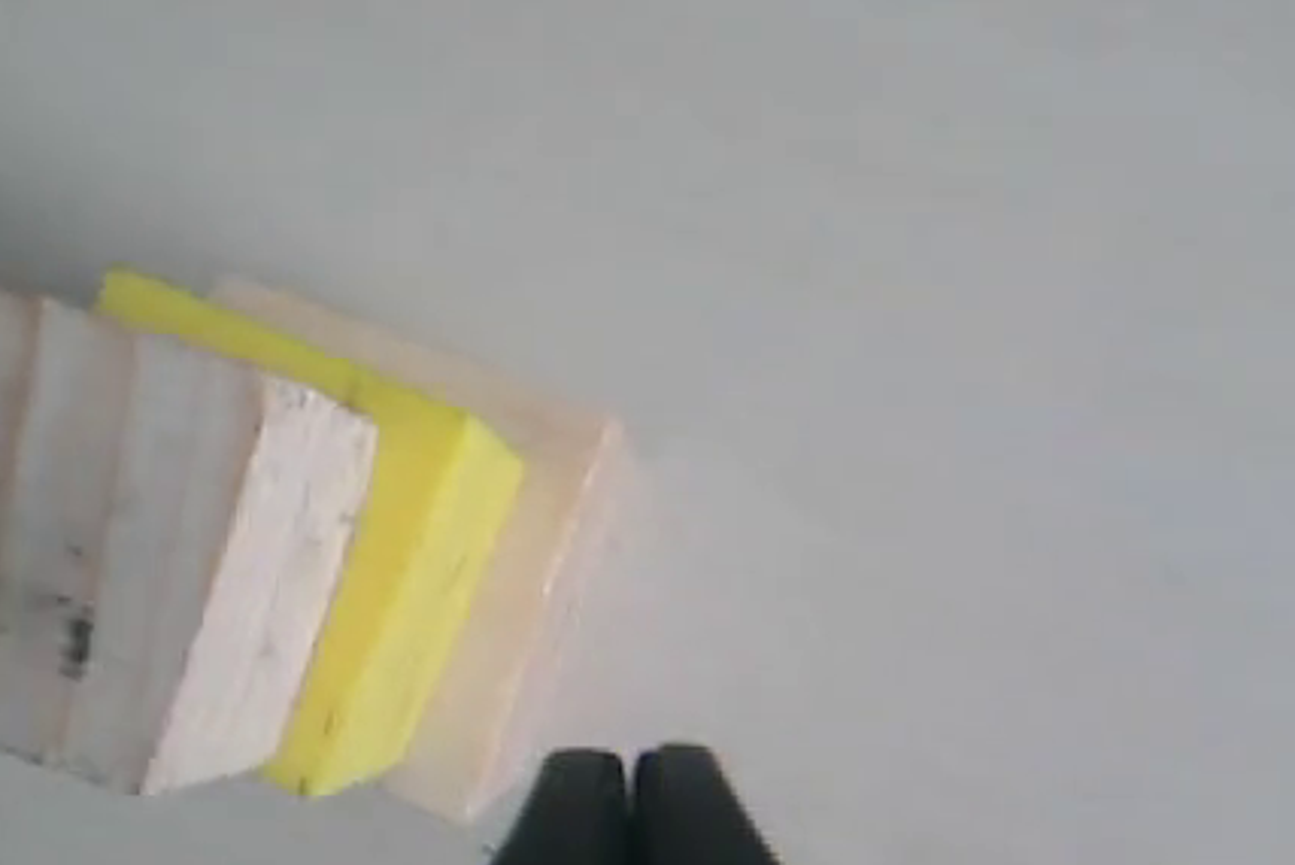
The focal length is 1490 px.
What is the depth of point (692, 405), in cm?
35.9
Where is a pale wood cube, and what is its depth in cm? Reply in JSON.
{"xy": [74, 532], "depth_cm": 16.8}
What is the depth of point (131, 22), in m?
0.379
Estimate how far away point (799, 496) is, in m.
0.355
